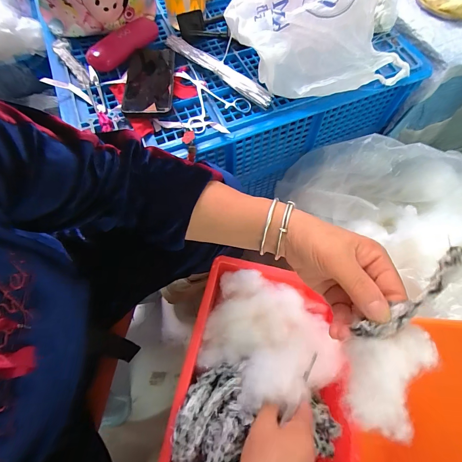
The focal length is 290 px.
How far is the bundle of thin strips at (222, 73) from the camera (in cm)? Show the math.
Opposite edges: (167, 38), (270, 103)
Physical size ≈ 22.0 cm
Size in the image = sqrt((270 - 167)^2 + (103 - 38)^2) = 122 px
Distance from the camera = focal length * physical size / size in the image = 290 * 22.0 / 122 = 52.3 cm
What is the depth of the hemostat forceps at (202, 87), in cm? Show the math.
Opposite edges: (194, 71), (194, 133)
Physical size ≈ 11.0 cm
Size in the image = 133 - 71 = 62 px
Distance from the camera = focal length * physical size / size in the image = 290 * 11.0 / 62 = 51.5 cm
